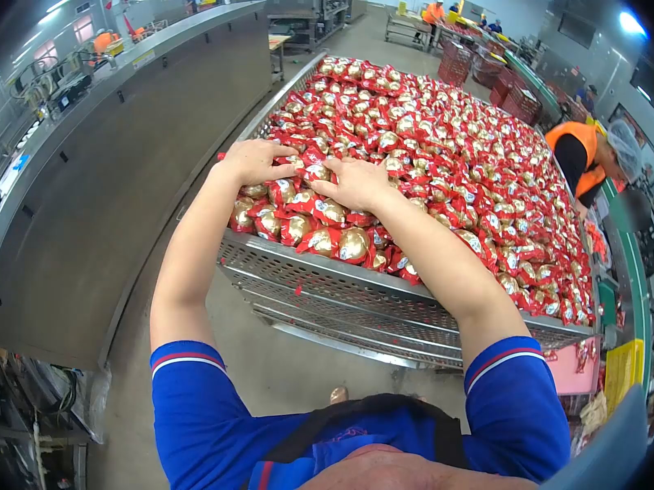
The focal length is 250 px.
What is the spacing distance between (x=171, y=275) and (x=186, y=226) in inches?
2.59

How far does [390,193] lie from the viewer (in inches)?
13.21

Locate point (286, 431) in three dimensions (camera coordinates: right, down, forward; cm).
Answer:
(-4.2, 20.0, 21.4)

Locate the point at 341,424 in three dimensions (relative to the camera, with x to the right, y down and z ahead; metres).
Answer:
(0.019, 0.218, 0.250)

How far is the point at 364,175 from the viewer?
0.355 m

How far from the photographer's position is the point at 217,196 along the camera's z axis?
31.2cm

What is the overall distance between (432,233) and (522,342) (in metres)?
0.170

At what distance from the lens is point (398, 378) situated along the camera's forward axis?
1.312 meters

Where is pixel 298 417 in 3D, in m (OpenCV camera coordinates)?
(-0.034, 0.218, 0.263)

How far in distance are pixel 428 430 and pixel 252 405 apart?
1301 mm

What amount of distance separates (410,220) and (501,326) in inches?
6.75

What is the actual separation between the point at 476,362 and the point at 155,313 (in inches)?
14.53

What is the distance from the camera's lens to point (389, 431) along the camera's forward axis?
0.222 meters

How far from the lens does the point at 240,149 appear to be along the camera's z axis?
1.196 ft

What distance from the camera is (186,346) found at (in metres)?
0.225

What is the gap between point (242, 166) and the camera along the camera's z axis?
1.142 feet

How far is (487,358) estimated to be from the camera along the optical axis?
7.65 inches

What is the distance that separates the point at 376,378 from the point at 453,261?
4.251 feet
